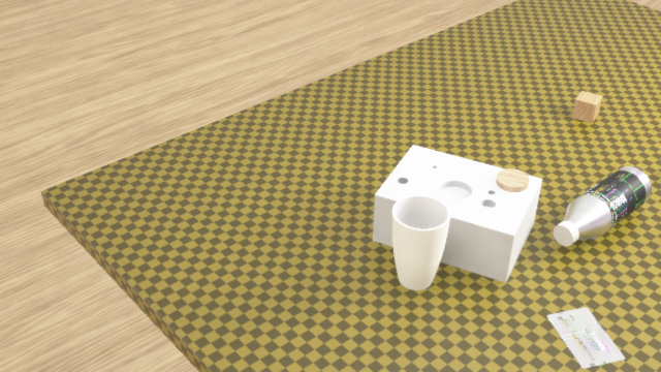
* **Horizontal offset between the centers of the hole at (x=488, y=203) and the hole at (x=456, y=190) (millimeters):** 47
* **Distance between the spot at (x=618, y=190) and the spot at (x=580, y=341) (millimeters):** 244
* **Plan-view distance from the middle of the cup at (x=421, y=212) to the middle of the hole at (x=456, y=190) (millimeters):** 101
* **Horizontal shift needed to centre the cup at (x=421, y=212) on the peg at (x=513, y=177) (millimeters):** 164
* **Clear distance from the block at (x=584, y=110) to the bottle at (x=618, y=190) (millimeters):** 195
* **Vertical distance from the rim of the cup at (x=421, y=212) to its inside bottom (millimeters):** 103
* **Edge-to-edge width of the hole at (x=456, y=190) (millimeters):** 43
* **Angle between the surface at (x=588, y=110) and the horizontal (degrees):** 90
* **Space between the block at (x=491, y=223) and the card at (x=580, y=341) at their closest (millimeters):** 70
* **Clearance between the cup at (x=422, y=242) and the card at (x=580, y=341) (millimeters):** 141
